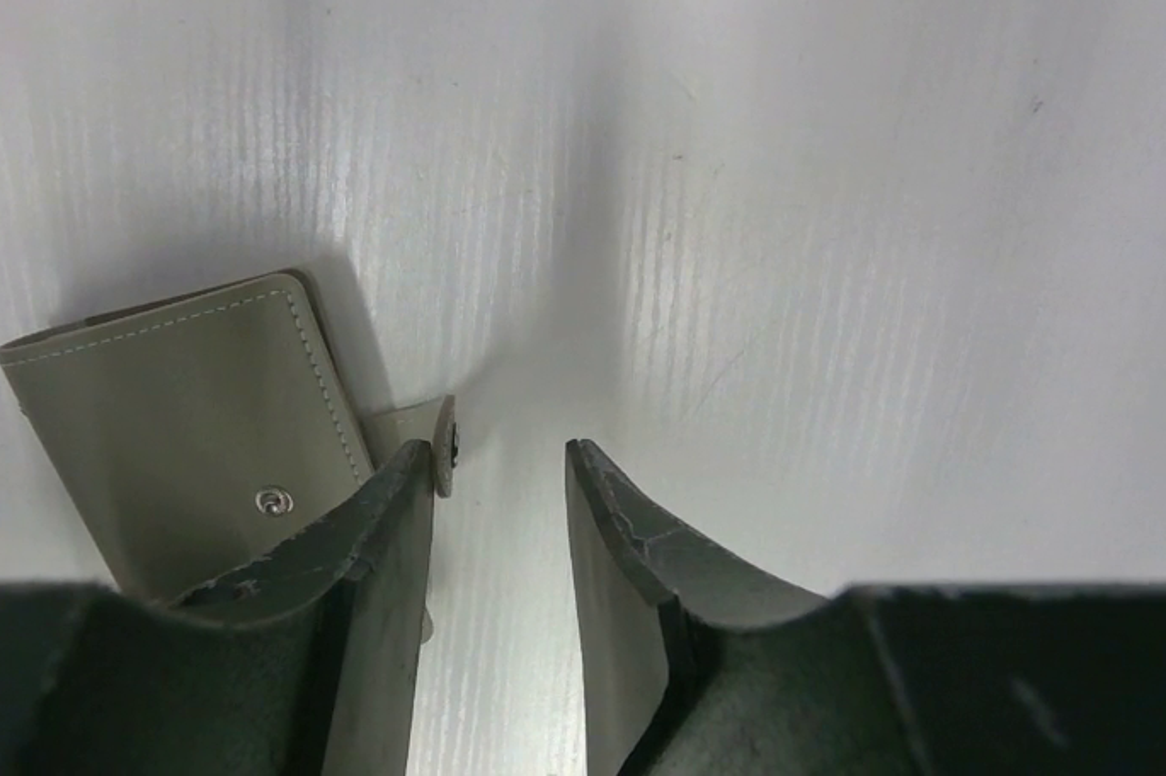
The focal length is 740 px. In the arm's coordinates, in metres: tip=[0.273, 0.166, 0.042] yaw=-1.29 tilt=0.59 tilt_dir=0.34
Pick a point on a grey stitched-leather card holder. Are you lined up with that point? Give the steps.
Grey stitched-leather card holder: at (181, 392)
Going straight down, the gripper lands at: (504, 396)
Error right in the image ≈ -0.073 m
Error up in the image ≈ 0.006 m
Image right, in the arm's axes = (cos(yaw), sin(yaw)) = (cos(-1.29), sin(-1.29)) = (0.277, -0.961)
Image up, in the arm's axes = (-sin(yaw), cos(yaw)) = (0.961, 0.277)
Move = error right · image right + error up · image up = -0.073 · (0.277, -0.961) + 0.006 · (0.961, 0.277) = (-0.014, 0.072) m
Goal = tip + move = (0.273, 0.166) + (-0.014, 0.072) = (0.259, 0.238) m
Length of the move = √((-0.014)² + 0.072²) = 0.073 m
Lined up (within 0.02 m)? 0.073 ≥ 0.02, so no
